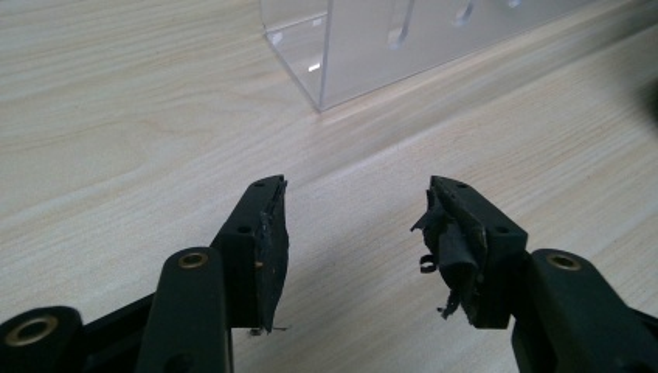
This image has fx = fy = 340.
How far is the surface at <100, 61> from me, looking through this camera (cm)? Digits only. Answer: 17.7
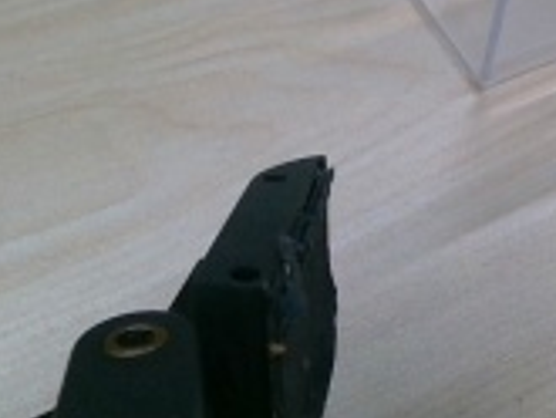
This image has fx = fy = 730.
How far is the surface at <537, 112> from me, looking through this camera (cm)? Digits only. Answer: 17.7
